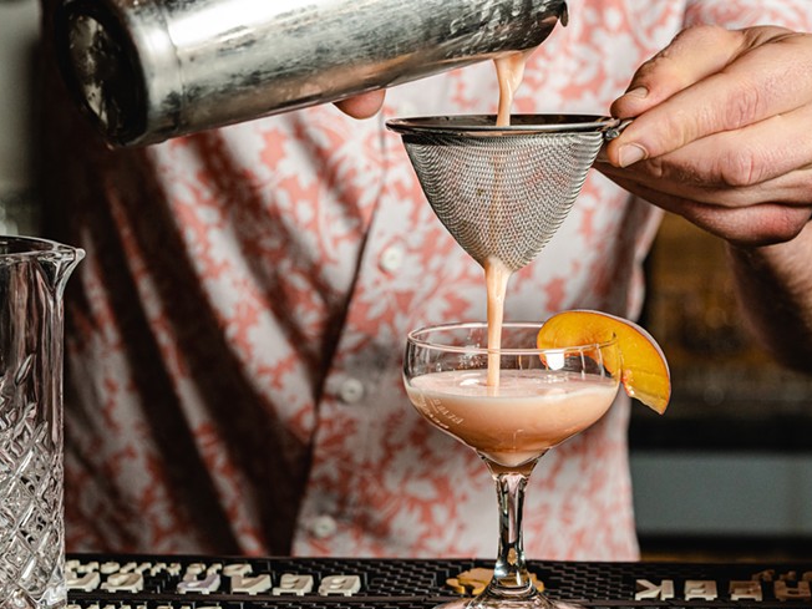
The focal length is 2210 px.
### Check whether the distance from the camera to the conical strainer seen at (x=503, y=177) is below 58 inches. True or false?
True

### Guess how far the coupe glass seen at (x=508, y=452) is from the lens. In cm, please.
100.7 centimetres from the camera.

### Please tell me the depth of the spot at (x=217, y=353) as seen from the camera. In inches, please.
The spot at (x=217, y=353) sits about 51.7 inches away.

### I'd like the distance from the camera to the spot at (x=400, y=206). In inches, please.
Approximately 49.4 inches.

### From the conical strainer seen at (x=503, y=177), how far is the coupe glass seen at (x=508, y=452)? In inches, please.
Estimated: 4.9 inches.

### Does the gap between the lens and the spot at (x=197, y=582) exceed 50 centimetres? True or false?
True

